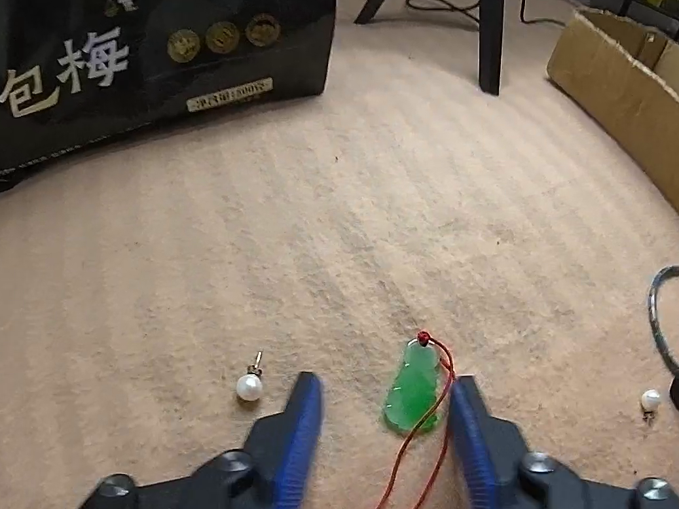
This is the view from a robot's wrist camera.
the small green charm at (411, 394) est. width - 0.6 in
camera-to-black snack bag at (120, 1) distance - 4.8 in
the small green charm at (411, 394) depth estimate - 5.0 in
